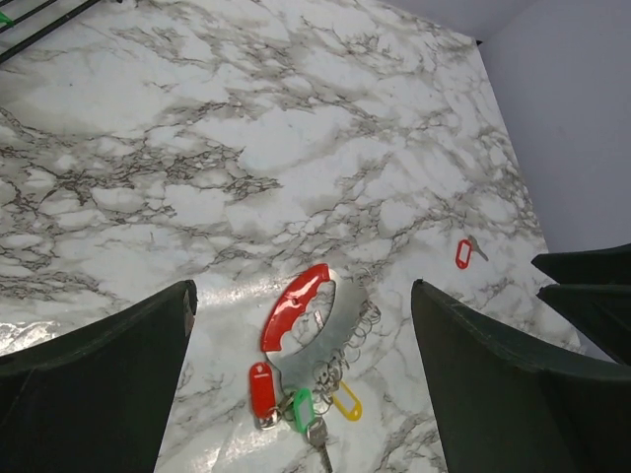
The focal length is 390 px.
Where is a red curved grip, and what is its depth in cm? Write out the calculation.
Location: (301, 291)
Opposite edges: (280, 298), (301, 312)
Size in the image = sqrt((301 - 280)^2 + (312 - 298)^2) = 25 px
Actual size ≈ 2.7 cm
Distance from the camera = focal length * actual size / size in the image = 390 * 2.7 / 25 = 42.1 cm
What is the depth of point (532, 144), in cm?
77.6
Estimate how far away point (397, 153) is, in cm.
55.6
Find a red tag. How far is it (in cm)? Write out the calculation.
Location: (261, 379)
Opposite edges: (258, 363), (265, 418)
Size in the image = sqrt((265 - 258)^2 + (418 - 363)^2) = 55 px
Actual size ≈ 4.8 cm
Distance from the camera = focal length * actual size / size in the image = 390 * 4.8 / 55 = 34.0 cm
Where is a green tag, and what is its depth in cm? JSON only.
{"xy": [303, 401], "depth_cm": 35.4}
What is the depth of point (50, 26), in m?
0.330
